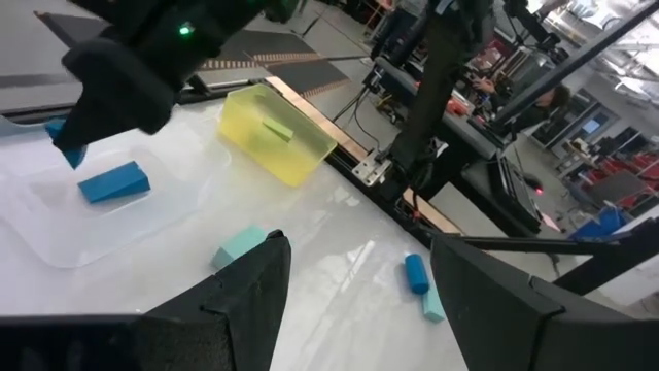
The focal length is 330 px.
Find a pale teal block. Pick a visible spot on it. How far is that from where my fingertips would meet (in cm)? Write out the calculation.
Where the fingertips would meet: at (363, 246), depth ≈ 11.0 cm
Pale teal block: at (252, 235), depth ≈ 40.1 cm
Forward = object depth - fingertip depth = 40.1 - 11.0 = 29.1 cm
Right of the fingertips ≈ -10.6 cm
Down from the fingertips ≈ 3.7 cm
Distance = √(forward² + right² + down²) = √(29.1² + (-10.6)² + 3.7²) = 31.2 cm
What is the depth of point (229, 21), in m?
0.26
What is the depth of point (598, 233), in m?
3.52
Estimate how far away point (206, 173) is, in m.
0.47
